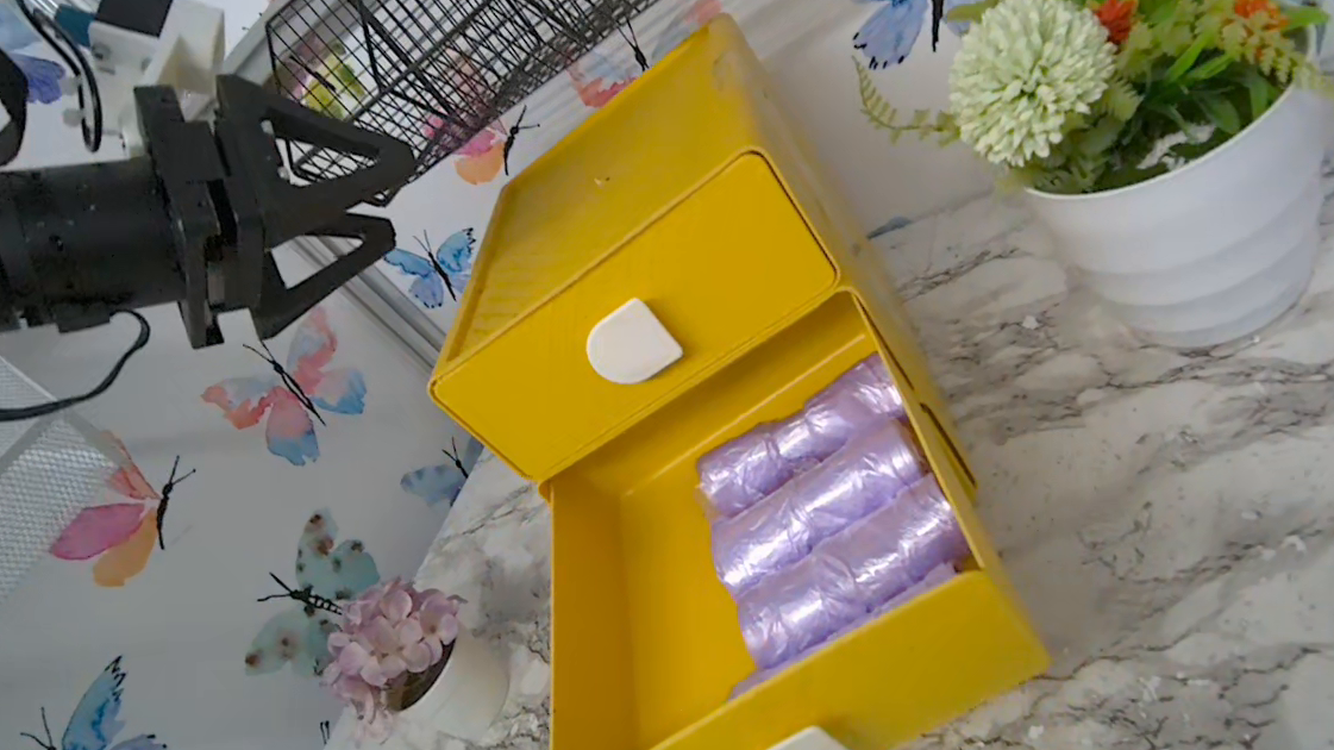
> Tell me the actual length of the yellow drawer seen at [727, 268]. Measure in centimeters. Just the number.
18.0
> Not the length, the width: how wide is the yellow drawer seen at [727, 268] in centimeters? Just the number.
6.8
> What distance separates the lilac roll seen at [766, 536] from the camera in centimeters? Just the number.
34.8
> Give the depth of the yellow drawer seen at [727, 268] relative to the camera. Measure in centimeters. Just the number.
34.2
